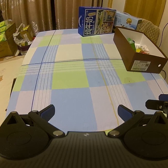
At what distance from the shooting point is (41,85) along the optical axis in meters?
0.377

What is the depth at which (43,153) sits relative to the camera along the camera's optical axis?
40 millimetres

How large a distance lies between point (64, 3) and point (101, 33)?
1108 mm

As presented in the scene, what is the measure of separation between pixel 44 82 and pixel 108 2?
1223 mm

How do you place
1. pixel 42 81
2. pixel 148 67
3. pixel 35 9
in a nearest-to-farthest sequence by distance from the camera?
pixel 42 81 < pixel 148 67 < pixel 35 9

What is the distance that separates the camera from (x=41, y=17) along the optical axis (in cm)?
123.4

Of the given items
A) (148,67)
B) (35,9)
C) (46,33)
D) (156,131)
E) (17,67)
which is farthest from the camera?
(35,9)

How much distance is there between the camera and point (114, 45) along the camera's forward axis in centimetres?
61.4

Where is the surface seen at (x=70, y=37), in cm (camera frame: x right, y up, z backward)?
(-9.9, 33.8, -64.6)

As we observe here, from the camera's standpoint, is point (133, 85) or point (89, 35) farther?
point (89, 35)

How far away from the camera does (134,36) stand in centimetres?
61.3

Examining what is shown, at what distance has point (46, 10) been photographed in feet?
3.751

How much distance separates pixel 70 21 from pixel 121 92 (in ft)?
5.192

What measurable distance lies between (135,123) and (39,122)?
82mm

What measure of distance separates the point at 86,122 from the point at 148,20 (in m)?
1.120

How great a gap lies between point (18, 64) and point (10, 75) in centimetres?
16.1

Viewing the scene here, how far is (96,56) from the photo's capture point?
1.690ft

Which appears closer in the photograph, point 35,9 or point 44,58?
point 44,58

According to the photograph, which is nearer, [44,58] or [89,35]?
[44,58]

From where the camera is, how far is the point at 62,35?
0.668 m

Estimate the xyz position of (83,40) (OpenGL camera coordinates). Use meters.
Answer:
(-0.004, 0.301, -0.624)

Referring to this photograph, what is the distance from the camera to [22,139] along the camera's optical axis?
0.155 ft

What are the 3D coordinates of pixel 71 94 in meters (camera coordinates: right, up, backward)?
(-0.047, -0.037, -0.359)
